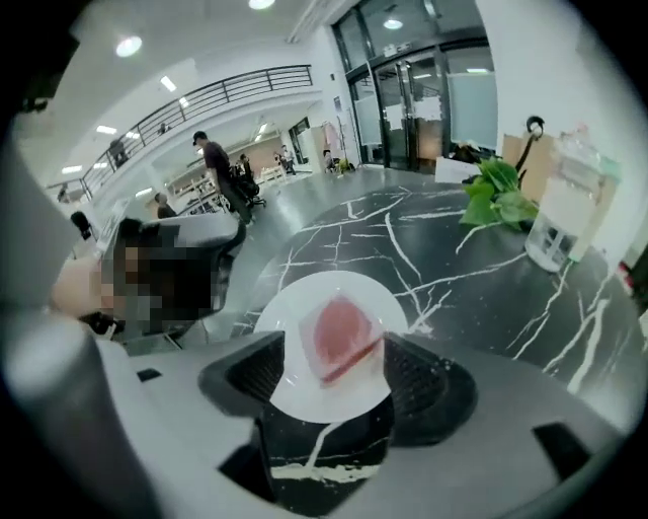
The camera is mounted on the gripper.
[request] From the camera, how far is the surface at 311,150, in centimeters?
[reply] 414.3 cm
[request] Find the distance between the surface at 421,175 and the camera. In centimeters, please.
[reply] 284.5 cm
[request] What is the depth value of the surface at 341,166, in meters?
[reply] 3.928 m
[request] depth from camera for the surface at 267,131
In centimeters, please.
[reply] 395.7 cm
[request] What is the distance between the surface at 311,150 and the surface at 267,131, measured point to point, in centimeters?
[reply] 168.1 cm
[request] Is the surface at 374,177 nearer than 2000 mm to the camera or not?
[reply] no
